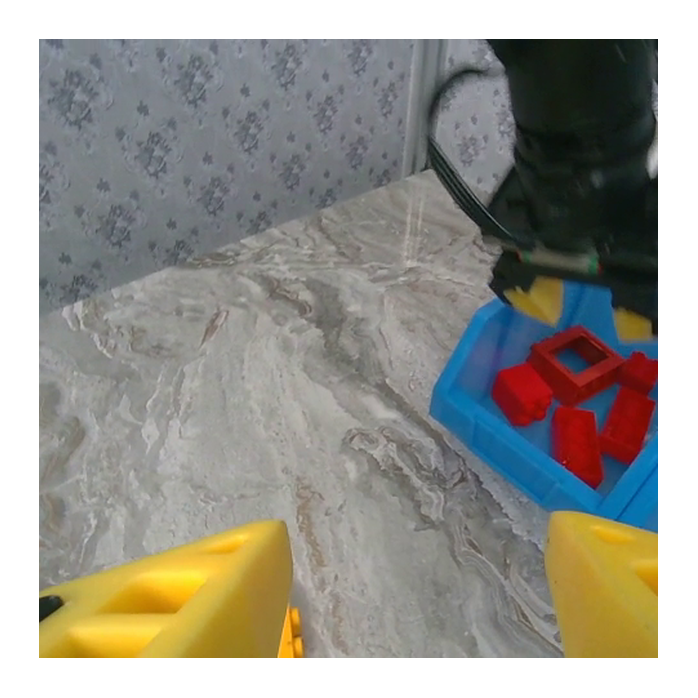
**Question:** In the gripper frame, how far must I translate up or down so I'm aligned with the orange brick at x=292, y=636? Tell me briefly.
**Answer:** 190 mm down relative to the gripper axis.

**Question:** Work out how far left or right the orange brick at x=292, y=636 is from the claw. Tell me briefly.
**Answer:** My estimate is 67 mm left.

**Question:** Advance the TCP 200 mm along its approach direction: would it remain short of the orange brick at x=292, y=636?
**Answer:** No.

